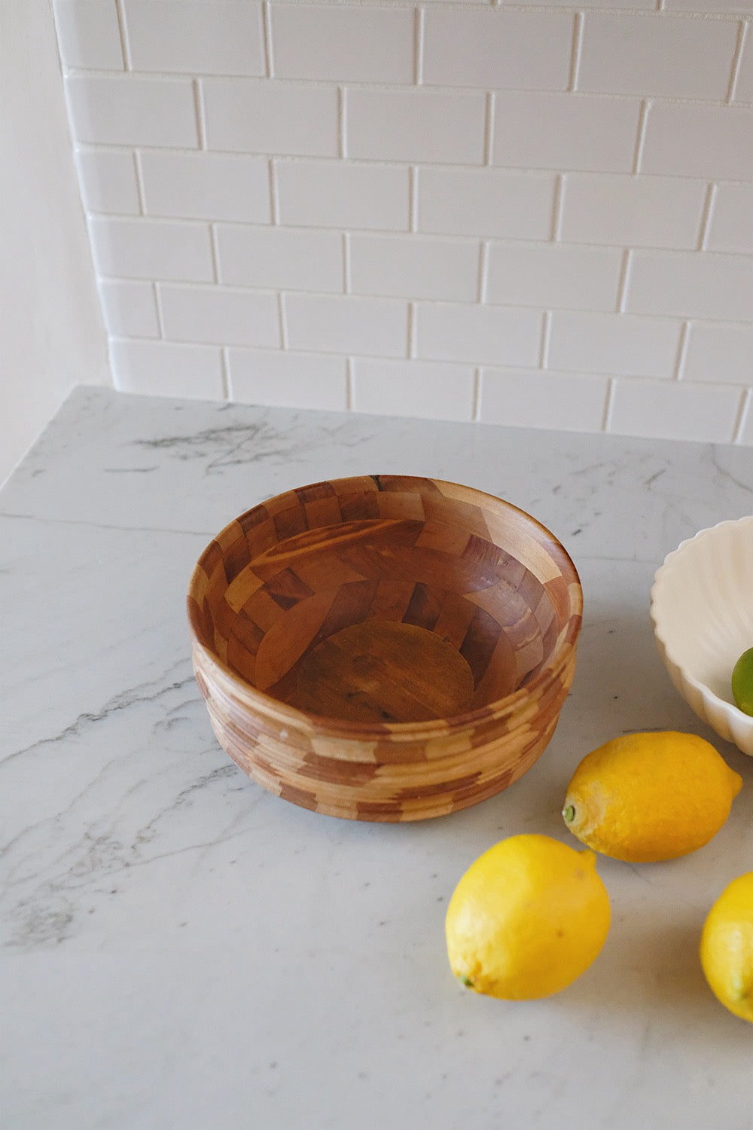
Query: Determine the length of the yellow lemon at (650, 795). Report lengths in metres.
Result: 0.098 m
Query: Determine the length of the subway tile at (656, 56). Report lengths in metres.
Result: 0.103 m
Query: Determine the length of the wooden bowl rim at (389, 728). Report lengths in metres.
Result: 0.195 m
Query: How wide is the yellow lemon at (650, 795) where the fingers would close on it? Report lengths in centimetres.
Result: 6.8 cm
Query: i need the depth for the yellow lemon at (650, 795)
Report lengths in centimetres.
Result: 80.0 cm
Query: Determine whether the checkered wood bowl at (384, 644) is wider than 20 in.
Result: no
